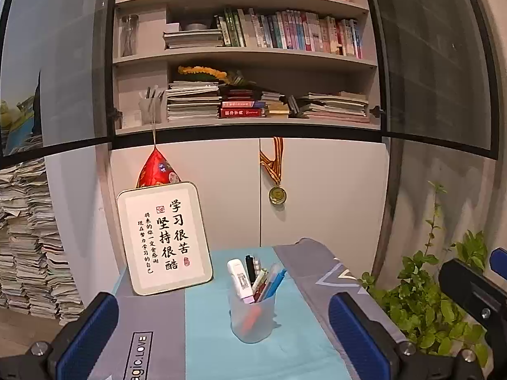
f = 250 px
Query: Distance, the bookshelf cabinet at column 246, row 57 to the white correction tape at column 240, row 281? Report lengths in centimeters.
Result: 79.2 cm
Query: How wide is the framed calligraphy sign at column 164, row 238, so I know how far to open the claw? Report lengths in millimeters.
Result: 189 mm
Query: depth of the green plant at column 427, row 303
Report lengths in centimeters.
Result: 54.3 cm
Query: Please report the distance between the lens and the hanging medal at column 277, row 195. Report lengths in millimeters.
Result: 848 mm
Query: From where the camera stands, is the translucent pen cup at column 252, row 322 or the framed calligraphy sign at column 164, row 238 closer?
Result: the translucent pen cup
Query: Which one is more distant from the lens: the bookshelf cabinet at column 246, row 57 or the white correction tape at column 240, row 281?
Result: the bookshelf cabinet
